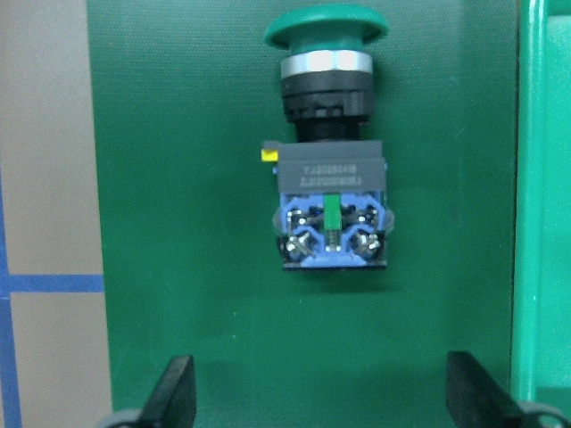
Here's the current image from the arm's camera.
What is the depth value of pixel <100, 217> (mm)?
Approximately 152 millimetres
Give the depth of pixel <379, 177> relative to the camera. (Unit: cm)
Approximately 13.0 centimetres
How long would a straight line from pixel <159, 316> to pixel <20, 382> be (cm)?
Approximately 14.1 centimetres
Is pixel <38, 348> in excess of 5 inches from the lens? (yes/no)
Yes
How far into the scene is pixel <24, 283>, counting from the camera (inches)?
Approximately 9.0 inches
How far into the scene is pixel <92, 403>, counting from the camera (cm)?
Approximately 23.3 centimetres
